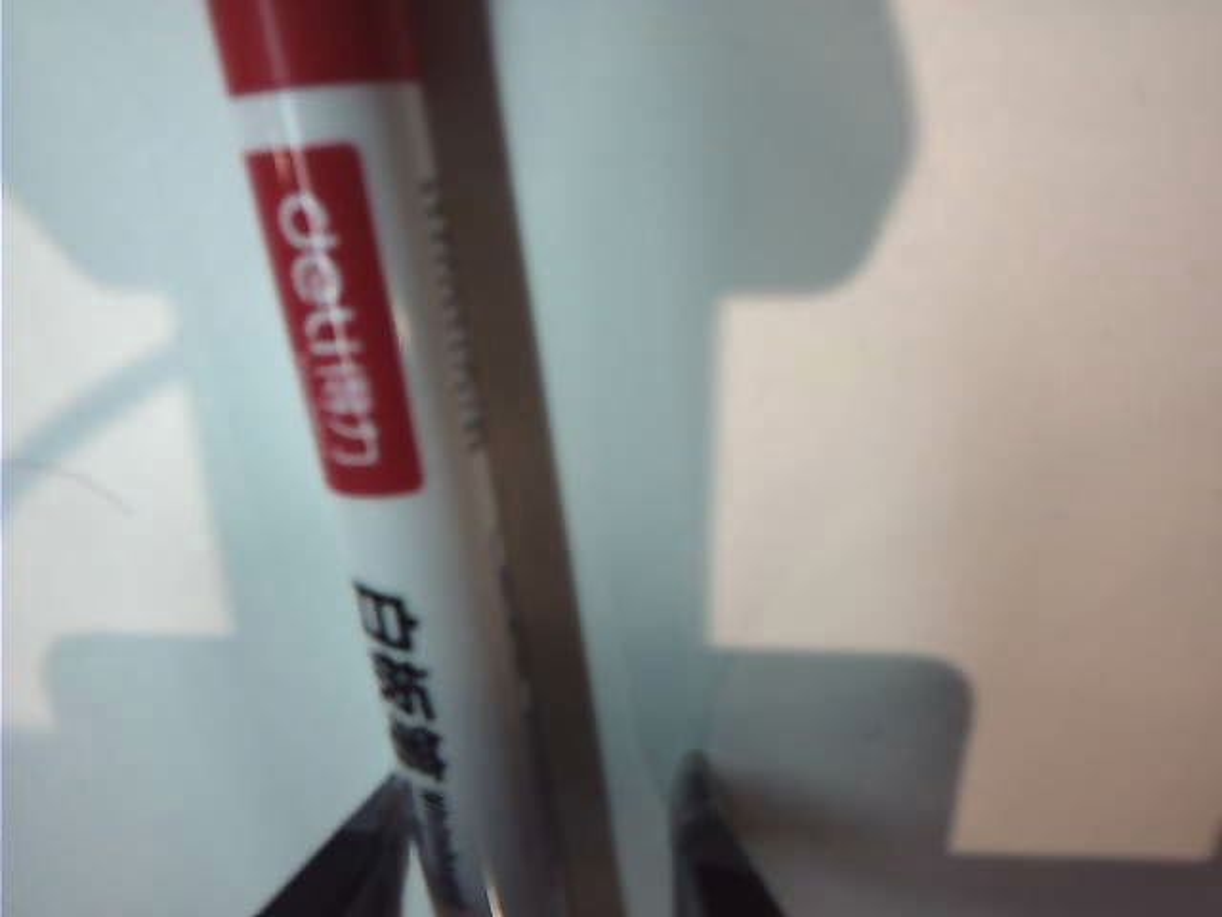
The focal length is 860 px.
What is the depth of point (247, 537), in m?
0.097
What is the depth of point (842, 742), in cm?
10.1
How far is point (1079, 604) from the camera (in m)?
0.093
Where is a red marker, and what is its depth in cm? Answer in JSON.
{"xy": [319, 71], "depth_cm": 6.5}
